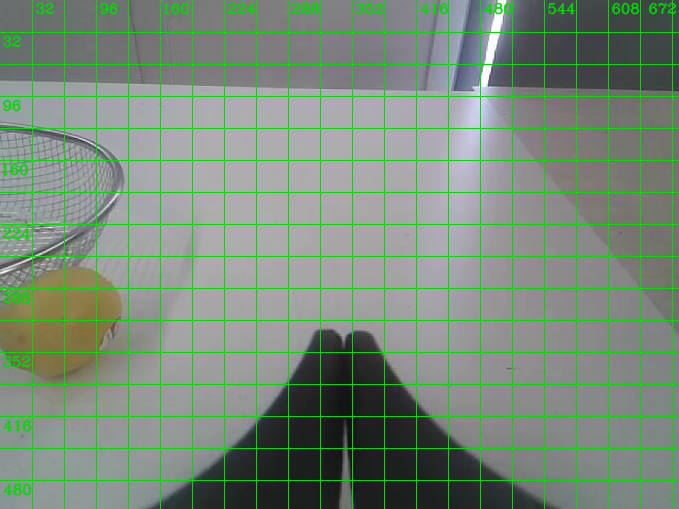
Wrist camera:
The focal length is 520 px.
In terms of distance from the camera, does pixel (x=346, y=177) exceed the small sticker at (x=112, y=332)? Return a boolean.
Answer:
true
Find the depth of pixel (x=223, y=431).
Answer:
approx. 0.288 metres
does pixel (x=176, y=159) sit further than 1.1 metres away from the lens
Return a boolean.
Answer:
false
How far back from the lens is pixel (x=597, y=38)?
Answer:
approx. 0.959 metres
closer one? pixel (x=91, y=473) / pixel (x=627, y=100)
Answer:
pixel (x=91, y=473)
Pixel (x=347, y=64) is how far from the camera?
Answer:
approx. 1.061 metres
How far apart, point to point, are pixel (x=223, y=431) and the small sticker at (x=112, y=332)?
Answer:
approx. 0.097 metres
